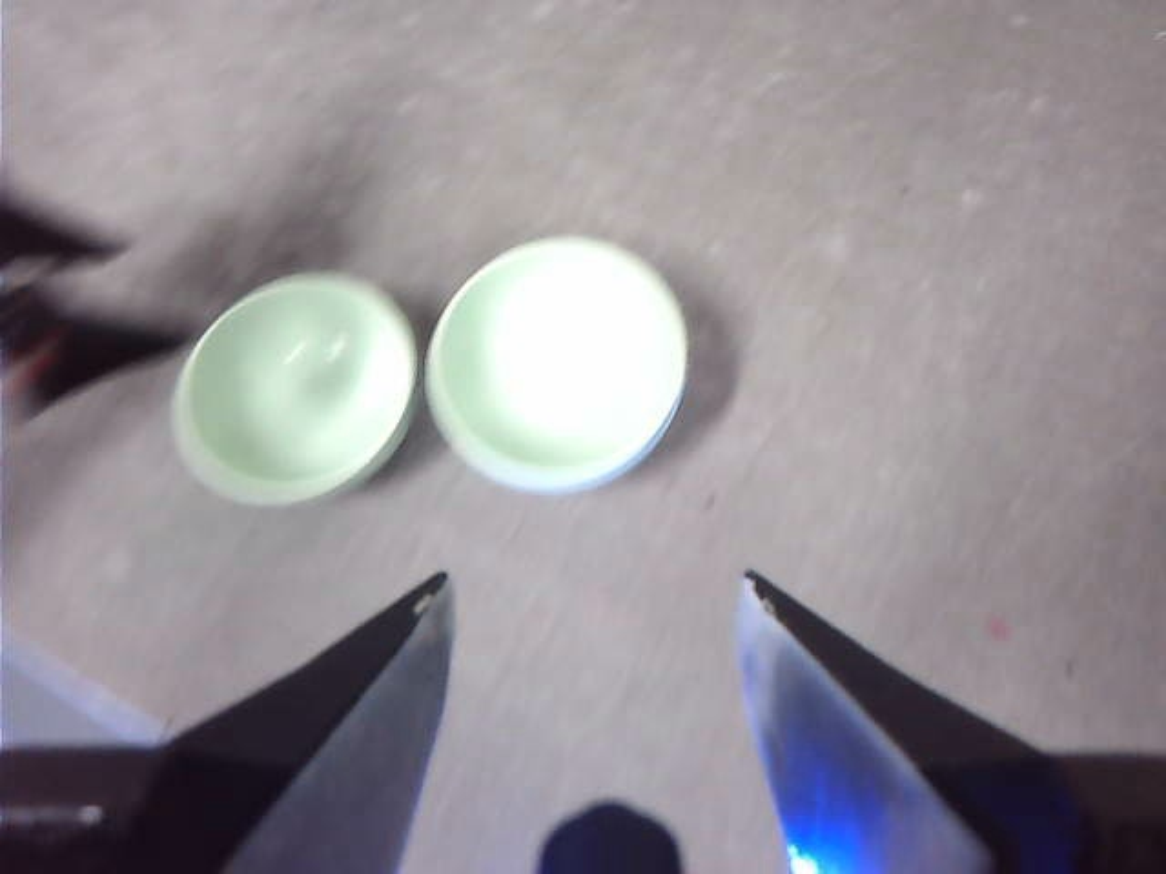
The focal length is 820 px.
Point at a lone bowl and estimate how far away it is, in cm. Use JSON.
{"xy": [294, 386], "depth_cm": 51.8}
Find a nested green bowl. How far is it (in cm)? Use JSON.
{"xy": [556, 361], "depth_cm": 50.1}
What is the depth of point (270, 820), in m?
0.07
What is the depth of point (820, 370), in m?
0.48
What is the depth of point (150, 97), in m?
0.62
